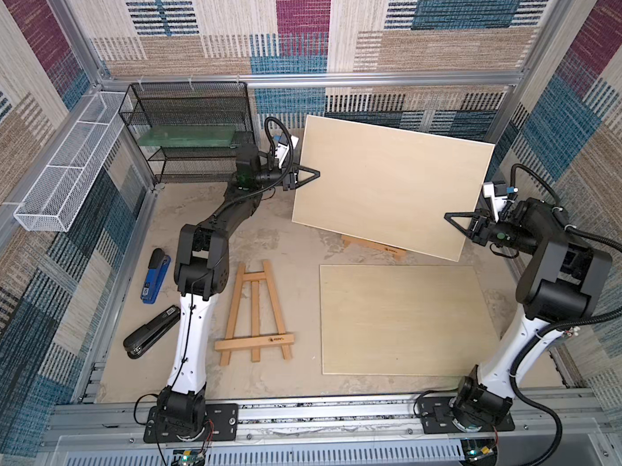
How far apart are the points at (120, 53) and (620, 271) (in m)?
1.284
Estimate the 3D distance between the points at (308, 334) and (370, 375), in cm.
17.6
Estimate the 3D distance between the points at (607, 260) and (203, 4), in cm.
95.6
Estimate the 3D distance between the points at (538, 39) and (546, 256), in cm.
65.9
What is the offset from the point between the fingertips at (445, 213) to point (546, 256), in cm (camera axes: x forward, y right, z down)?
-29.1, 3.7, 6.6
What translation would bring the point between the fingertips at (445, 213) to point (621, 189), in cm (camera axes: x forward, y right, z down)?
-14.5, 29.9, -5.2
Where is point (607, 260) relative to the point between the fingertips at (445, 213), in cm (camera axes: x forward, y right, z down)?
-31.2, 11.8, 6.9
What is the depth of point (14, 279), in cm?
67.1
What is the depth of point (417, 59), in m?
0.940
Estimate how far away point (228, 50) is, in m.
0.907
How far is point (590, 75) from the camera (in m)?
0.759
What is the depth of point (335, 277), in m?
0.979
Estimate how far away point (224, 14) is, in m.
0.830
